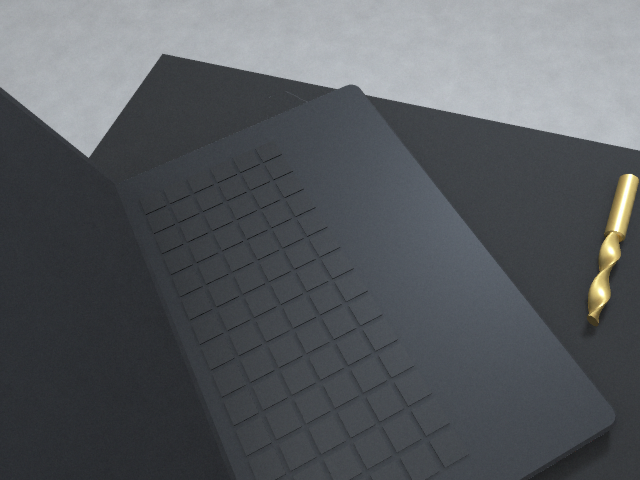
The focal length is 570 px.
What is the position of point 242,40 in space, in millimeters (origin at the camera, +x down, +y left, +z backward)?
(-580, 225, -1644)

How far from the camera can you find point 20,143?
0.312 meters

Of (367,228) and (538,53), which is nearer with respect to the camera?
(367,228)

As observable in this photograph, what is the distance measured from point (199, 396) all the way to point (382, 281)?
0.135m

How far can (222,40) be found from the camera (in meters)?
1.651

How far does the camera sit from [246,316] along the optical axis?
36.5 centimetres

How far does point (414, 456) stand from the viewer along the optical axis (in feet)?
1.028

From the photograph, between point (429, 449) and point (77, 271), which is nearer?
point (77, 271)

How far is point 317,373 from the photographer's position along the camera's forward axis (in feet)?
1.122

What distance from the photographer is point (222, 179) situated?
42.5 cm

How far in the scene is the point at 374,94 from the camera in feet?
4.891

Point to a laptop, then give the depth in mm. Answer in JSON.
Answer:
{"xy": [267, 316], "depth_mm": 364}

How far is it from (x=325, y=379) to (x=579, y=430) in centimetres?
14.5

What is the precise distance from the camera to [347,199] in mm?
408

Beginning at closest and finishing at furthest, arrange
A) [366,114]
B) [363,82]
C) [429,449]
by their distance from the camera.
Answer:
[429,449] < [366,114] < [363,82]

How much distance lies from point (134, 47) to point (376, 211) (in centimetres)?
149.8

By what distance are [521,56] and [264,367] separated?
1426 mm

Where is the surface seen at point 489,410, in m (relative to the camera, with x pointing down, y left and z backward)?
(0.098, -0.097, -0.324)
